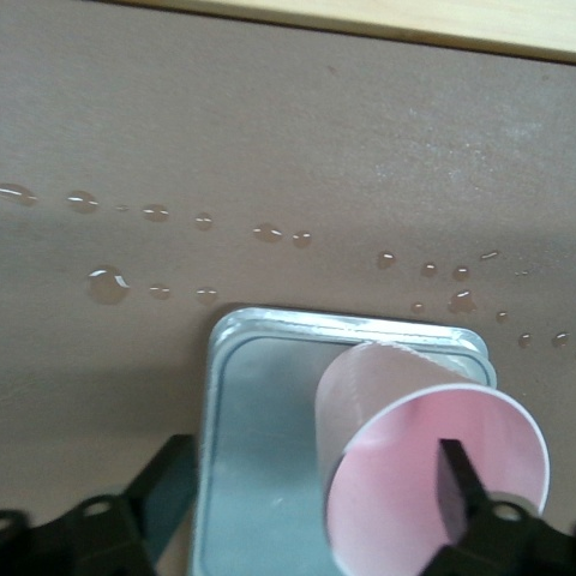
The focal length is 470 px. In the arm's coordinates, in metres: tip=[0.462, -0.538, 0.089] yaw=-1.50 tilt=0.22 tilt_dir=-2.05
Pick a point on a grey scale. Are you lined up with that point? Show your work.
Grey scale: pixel (259, 456)
Where the gripper would land: (316, 468)
Error right in the image ~ -0.020 m
Error up in the image ~ -0.027 m (as if seen from straight overhead; perspective puts the point's pixel above the landing spot)
Image right, in the arm's axes = (cos(yaw), sin(yaw)) = (cos(-1.50), sin(-1.50)) = (0.071, -0.997)
Image up, in the arm's axes = (-sin(yaw), cos(yaw)) = (0.997, 0.071)
Move = error right * image right + error up * image up = -0.020 * (0.071, -0.997) + (-0.027) * (0.997, 0.071) = (-0.028, 0.018) m
Target = tip + move = (0.462, -0.538) + (-0.028, 0.018) = (0.434, -0.520) m
Distance to move = sqrt((-0.028)**2 + 0.018**2) = 0.033 m
Lined up (within 0.02 m)? 0.033 >= 0.02, so no
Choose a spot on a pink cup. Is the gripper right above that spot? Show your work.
Pink cup: pixel (393, 486)
Where the gripper would land: (316, 468)
Error right in the image ~ 0.036 m
Error up in the image ~ -0.030 m
Image right, in the arm's axes = (cos(yaw), sin(yaw)) = (cos(-1.50), sin(-1.50)) = (0.071, -0.997)
Image up, in the arm's axes = (-sin(yaw), cos(yaw)) = (0.997, 0.071)
Move = error right * image right + error up * image up = 0.036 * (0.071, -0.997) + (-0.030) * (0.997, 0.071) = (-0.027, -0.038) m
Target = tip + move = (0.462, -0.538) + (-0.027, -0.038) = (0.435, -0.576) m
Distance to move = sqrt((-0.027)**2 + (-0.038)**2) = 0.047 m
Lined up (within 0.02 m)? 0.047 >= 0.02, so no
